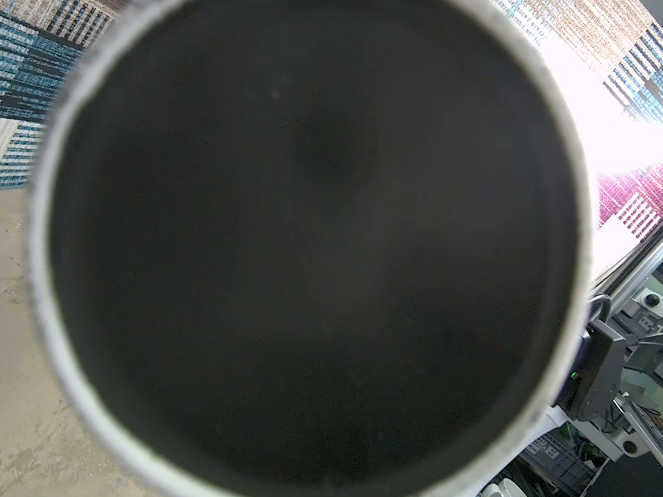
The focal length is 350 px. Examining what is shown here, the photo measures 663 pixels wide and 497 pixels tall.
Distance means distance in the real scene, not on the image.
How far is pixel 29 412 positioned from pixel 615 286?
0.951 meters

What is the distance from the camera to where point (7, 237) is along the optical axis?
541 mm

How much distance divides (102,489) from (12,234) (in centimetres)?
38.2

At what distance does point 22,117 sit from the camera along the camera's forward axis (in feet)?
1.928

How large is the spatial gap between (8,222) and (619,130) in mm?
1063

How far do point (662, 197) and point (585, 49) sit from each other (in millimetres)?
331

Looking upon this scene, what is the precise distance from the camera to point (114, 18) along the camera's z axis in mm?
598

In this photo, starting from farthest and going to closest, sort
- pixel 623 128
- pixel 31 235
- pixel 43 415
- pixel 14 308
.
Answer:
pixel 623 128 > pixel 14 308 > pixel 43 415 > pixel 31 235

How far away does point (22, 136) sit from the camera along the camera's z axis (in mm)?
612

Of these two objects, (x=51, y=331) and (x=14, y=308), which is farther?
(x=14, y=308)

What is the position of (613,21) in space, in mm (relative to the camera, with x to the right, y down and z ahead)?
(519, -389, 572)

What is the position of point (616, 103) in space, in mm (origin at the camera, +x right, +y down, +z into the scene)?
(549, -261, 607)

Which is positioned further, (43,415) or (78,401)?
(43,415)

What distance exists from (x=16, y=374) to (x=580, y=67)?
3.078 feet

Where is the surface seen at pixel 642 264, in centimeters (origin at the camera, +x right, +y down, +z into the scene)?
(63.8, 3.1, 65.5)

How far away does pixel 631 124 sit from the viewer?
2.020ft

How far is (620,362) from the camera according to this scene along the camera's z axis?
35.4 cm

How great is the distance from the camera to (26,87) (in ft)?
1.837

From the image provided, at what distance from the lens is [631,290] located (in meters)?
0.670

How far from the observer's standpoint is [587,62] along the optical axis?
592 millimetres

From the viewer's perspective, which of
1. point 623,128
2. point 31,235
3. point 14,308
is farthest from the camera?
point 623,128

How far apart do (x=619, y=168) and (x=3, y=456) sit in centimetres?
97.8

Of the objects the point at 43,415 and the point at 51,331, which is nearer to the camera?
the point at 51,331
